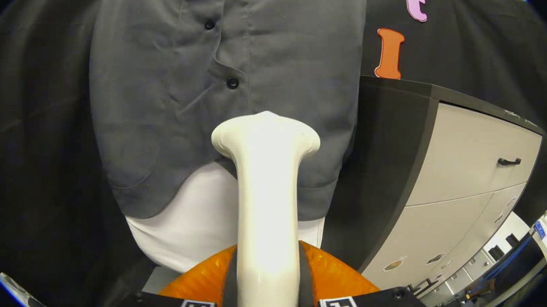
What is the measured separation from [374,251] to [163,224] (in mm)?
340

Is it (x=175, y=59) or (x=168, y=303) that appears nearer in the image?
(x=168, y=303)

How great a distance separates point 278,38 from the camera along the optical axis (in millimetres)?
254

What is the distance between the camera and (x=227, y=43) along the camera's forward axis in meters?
0.252

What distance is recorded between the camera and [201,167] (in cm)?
29.5

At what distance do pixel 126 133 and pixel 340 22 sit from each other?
0.354 meters

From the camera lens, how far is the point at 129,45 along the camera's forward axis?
0.239 meters

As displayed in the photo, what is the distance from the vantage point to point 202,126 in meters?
0.276

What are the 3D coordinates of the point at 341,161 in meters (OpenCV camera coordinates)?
(0.094, 0.013, 0.291)

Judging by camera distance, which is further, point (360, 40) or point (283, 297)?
point (360, 40)

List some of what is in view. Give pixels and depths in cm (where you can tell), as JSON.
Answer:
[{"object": "cream garment steamer", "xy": [267, 195], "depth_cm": 12.6}, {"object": "cabinet", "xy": [472, 168]}, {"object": "white garment", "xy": [190, 228], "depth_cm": 32.2}, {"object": "grey button-up shirt", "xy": [223, 74], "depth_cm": 26.0}]

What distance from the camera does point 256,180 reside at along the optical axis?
0.133 meters

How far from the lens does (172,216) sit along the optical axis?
0.316 metres

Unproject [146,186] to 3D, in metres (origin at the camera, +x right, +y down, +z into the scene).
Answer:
(-0.196, 0.057, 0.296)

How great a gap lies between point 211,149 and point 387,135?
23.0 cm

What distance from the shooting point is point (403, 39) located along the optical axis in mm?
847

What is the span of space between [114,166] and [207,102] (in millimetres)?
195

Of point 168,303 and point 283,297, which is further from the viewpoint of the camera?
point 283,297
